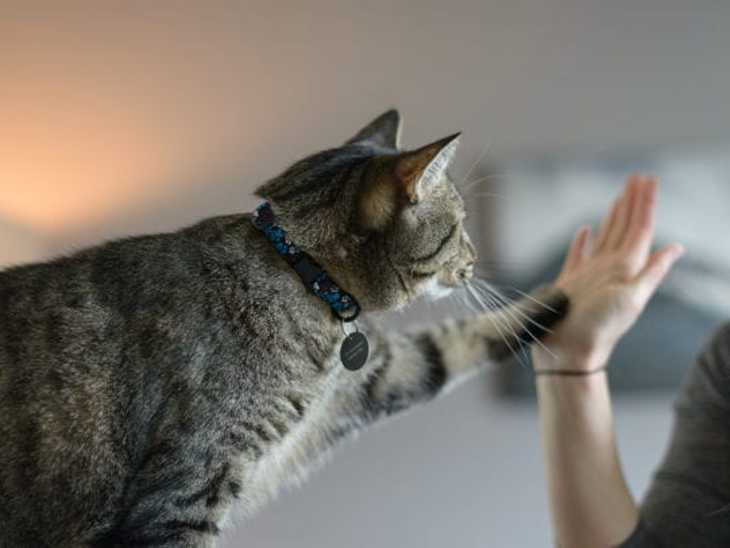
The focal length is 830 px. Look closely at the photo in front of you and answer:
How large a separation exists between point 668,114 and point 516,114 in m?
0.38

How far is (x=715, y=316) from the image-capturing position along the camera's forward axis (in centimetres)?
189

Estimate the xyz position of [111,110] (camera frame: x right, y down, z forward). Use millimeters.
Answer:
(-572, -370, 1872)

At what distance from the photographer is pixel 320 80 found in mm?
1880

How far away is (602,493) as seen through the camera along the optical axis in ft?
3.19

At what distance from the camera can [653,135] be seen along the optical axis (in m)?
1.99

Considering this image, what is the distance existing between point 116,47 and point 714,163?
1422 mm

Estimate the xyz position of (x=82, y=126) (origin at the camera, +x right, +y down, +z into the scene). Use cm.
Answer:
(-64, -33, 188)

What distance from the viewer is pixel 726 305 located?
1899 mm

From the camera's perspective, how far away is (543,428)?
1.01 metres

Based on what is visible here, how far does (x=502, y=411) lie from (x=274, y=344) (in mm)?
1217

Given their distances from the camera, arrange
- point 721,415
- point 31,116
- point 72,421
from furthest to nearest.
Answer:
point 31,116 > point 721,415 > point 72,421

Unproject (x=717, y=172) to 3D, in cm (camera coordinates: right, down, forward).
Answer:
(83, -24, 195)

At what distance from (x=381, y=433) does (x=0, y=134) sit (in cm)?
109

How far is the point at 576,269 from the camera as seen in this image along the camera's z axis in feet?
3.33

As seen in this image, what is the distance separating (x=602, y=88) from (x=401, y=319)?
0.89 metres

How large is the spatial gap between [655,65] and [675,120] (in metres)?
0.15

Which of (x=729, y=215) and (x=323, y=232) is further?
(x=729, y=215)

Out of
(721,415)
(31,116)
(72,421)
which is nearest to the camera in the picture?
(72,421)

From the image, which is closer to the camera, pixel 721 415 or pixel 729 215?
pixel 721 415

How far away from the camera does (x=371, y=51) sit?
192 cm

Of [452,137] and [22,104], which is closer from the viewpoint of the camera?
[452,137]

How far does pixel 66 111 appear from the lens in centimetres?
189
